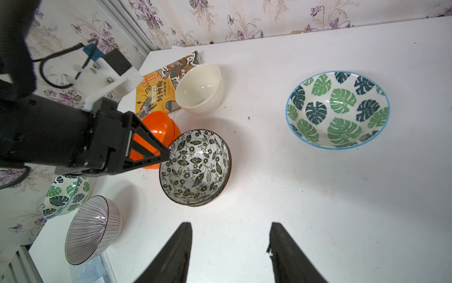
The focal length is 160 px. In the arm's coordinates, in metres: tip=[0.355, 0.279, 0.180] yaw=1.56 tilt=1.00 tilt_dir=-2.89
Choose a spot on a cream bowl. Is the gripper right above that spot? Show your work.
Cream bowl: pixel (199, 89)
Where the gripper would land: (271, 230)
Error right in the picture ~ -0.139 m
Error up in the picture ~ 0.291 m
Picture right, in the arm's axes = (cos(yaw), sin(yaw)) = (cos(1.56), sin(1.56)) = (0.011, 1.000)
Picture up, in the arm's axes = (-sin(yaw), cos(yaw)) = (-1.000, 0.011)
Move = error right * picture right + error up * picture up = -0.139 * (0.011, 1.000) + 0.291 * (-1.000, 0.011) = (-0.293, -0.136) m
Goal = tip + move = (0.355, 0.279) + (-0.293, -0.136) = (0.062, 0.143) m
Length of the move = sqrt((-0.293)**2 + (-0.136)**2) = 0.323 m
Lined up (within 0.02 m)? 0.323 >= 0.02, so no
